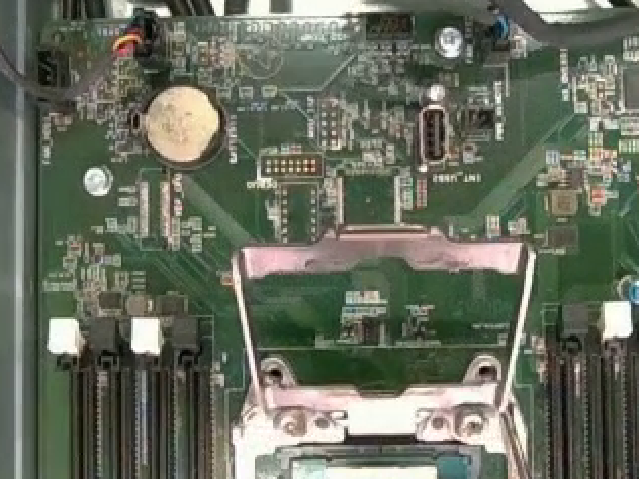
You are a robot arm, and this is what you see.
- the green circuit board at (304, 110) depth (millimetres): 215
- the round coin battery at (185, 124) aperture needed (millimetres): 22
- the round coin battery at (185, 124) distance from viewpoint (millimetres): 209
